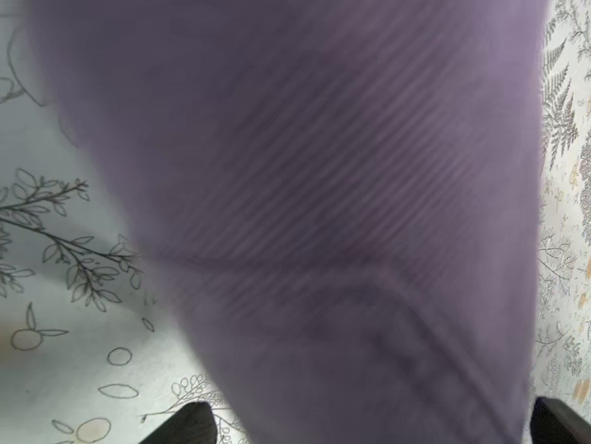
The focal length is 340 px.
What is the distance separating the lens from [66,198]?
10.5cm

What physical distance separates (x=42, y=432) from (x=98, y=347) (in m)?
0.03

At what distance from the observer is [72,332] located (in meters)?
0.11

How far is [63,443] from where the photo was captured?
0.12 meters

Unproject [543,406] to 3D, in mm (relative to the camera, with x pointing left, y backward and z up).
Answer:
(-65, -77, -46)

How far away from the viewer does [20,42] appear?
9.5cm

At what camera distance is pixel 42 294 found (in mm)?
108

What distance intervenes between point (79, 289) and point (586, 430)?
0.14 m

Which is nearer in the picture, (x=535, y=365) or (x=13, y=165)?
(x=13, y=165)

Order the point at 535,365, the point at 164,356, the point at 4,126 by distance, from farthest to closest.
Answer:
the point at 535,365 > the point at 164,356 > the point at 4,126

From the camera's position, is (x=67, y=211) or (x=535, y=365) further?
(x=535, y=365)

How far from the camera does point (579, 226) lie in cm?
29.6

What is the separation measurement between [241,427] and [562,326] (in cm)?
36.5

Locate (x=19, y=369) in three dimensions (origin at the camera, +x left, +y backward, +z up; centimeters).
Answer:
(7.3, -10.9, -3.7)

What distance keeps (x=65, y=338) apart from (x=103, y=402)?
0.02 metres

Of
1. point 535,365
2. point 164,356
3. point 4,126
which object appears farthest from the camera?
point 535,365

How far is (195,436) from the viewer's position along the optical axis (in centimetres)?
9.5

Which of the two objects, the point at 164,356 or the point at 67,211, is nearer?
the point at 67,211

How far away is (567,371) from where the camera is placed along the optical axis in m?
0.36

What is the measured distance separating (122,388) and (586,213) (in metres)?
0.40

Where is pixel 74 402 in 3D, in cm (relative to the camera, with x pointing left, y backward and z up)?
(6.4, -11.7, -5.1)

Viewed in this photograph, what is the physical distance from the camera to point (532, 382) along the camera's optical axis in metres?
0.31
